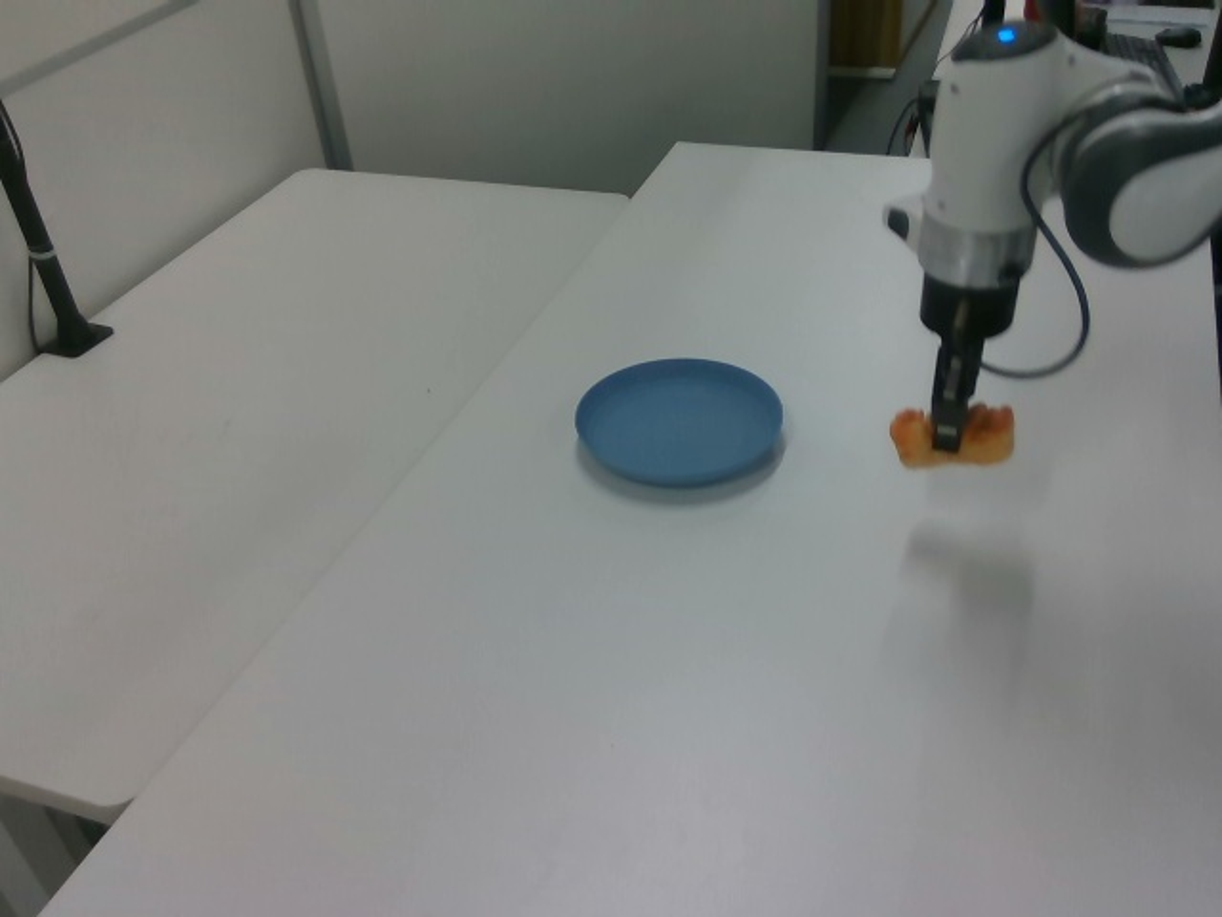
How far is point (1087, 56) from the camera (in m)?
0.819
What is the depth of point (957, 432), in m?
1.020
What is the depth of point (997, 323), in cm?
93.1
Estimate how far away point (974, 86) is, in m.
0.811
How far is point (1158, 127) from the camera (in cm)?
75.8
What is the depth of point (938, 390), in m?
0.946
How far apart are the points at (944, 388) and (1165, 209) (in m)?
0.237
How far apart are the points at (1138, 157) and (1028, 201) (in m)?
0.120
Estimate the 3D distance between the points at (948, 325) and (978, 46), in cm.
21.7
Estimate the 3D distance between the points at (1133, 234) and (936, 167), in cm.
16.0
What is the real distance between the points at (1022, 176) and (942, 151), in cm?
6.0
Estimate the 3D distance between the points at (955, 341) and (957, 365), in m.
0.023
